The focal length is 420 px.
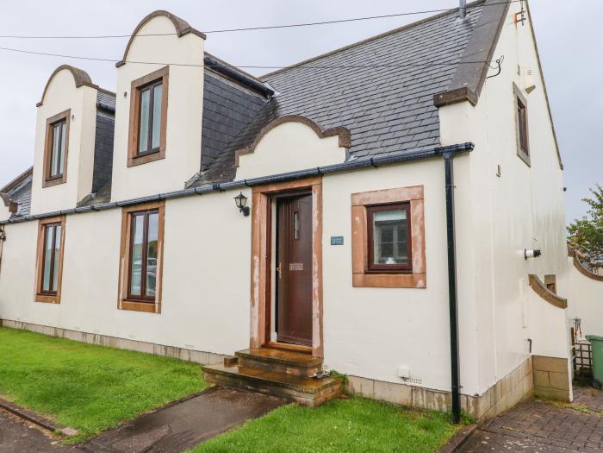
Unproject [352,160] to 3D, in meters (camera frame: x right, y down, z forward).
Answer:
(0.77, -0.99, 6.21)

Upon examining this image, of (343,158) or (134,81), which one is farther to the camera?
(134,81)

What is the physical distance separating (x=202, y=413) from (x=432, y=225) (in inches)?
149

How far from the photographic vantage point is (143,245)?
919cm

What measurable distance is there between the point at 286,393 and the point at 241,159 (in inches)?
160

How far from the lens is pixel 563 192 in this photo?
36.0ft

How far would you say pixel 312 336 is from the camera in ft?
21.7

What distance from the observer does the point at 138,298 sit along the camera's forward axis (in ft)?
30.0

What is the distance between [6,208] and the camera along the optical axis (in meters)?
13.6

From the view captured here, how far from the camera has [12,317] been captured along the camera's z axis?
41.3 ft

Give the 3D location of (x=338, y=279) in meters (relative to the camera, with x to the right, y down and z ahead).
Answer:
(0.55, 0.79, 6.12)

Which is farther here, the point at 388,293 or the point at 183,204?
the point at 183,204

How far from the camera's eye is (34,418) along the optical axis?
5125 millimetres

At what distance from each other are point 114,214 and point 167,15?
15.9 feet

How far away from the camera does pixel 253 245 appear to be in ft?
23.3

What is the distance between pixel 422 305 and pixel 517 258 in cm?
247

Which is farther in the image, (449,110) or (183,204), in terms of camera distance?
(183,204)

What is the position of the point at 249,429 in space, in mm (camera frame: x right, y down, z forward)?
(-576, 2237, 4594)

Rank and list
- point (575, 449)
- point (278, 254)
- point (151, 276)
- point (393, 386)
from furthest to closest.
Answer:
point (151, 276)
point (278, 254)
point (393, 386)
point (575, 449)

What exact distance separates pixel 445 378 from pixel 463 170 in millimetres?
2581

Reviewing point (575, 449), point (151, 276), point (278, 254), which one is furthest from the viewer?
point (151, 276)

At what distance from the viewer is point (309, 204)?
702cm

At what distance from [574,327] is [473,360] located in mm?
6602
